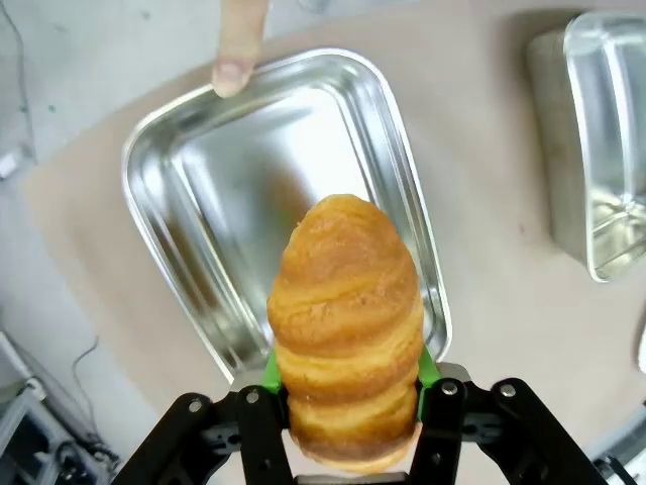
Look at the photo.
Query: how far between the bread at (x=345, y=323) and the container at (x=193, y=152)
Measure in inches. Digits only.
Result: 5.8
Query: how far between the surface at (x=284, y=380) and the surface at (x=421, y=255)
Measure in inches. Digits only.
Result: 5.5
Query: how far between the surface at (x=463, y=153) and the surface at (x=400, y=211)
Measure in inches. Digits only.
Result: 2.3
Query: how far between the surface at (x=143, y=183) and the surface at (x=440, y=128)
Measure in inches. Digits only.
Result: 6.8
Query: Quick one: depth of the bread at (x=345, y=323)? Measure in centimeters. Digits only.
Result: 9.7
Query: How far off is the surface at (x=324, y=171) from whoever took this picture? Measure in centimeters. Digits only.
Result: 20.9
